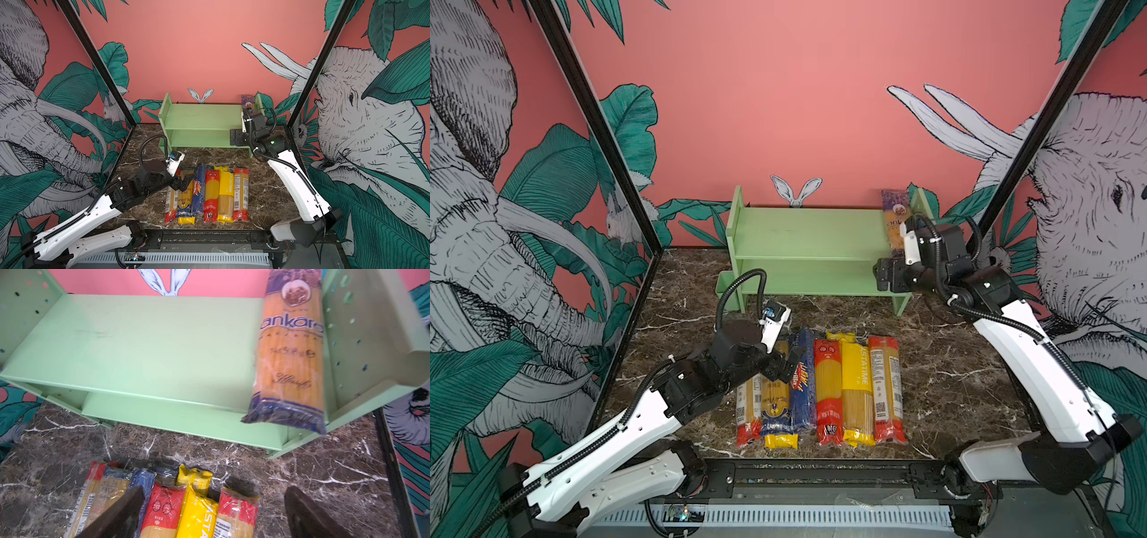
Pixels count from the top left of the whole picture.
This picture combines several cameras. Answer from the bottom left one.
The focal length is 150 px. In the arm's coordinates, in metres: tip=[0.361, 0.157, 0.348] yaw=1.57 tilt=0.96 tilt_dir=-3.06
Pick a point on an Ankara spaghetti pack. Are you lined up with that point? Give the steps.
Ankara spaghetti pack: at (290, 350)
Spot straight below the gripper: (225, 493)
Error right in the picture ≈ 0.083 m
Error up in the picture ≈ 0.125 m
Picture right, in the arm's axes = (cos(yaw), sin(yaw)) = (cos(1.57), sin(1.57)) = (0.001, 1.000)
Picture up, in the arm's axes = (-sin(yaw), cos(yaw)) = (-1.000, 0.001)
Move = error right × picture right + error up × picture up = 0.083 × (0.001, 1.000) + 0.125 × (-1.000, 0.001) = (-0.125, 0.083) m
Target = tip + move = (0.361, 0.157) + (-0.125, 0.083) = (0.236, 0.240) m
Length of the move = √((-0.125)² + 0.083²) = 0.150 m
Lined up (within 0.02 m)? 0.150 ≥ 0.02, so no
